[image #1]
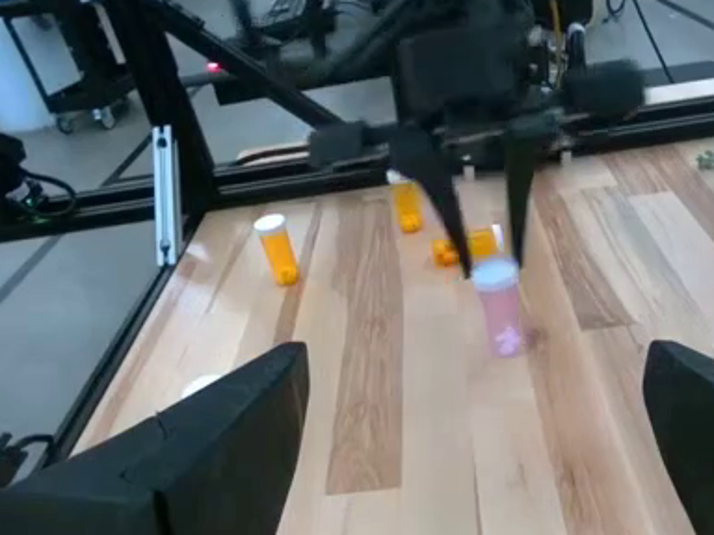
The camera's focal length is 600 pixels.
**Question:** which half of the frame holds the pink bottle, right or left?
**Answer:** right

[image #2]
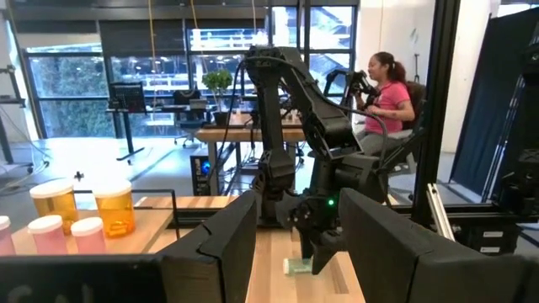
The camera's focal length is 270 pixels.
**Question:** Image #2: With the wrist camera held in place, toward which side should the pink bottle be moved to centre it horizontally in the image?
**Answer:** right

